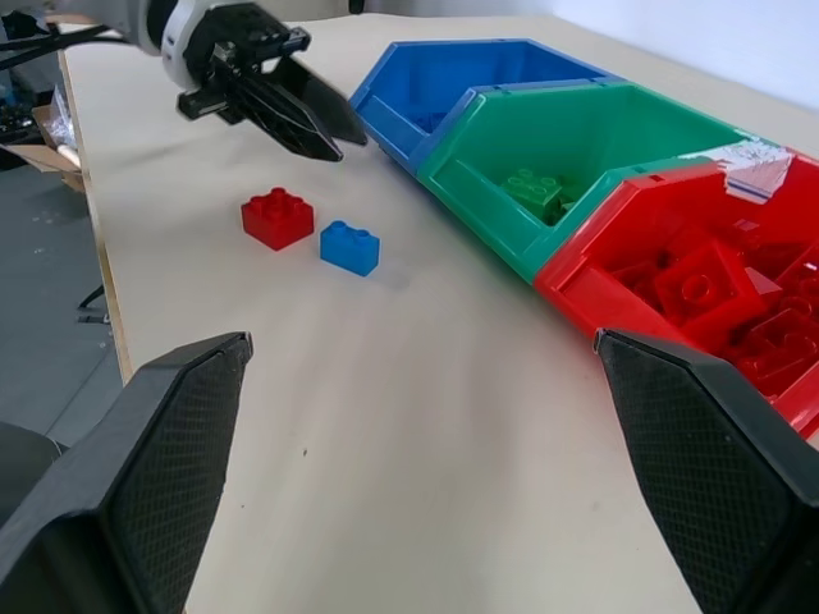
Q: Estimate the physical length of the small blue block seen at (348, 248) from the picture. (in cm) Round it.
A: Around 4 cm
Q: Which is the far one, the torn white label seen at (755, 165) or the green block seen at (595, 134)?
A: The green block
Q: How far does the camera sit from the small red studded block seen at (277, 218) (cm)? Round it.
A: Around 30 cm
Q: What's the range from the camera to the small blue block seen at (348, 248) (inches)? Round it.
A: Around 11 in
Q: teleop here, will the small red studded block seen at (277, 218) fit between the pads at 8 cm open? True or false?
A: True
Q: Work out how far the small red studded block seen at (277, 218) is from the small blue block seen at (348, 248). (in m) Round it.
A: Around 0.05 m
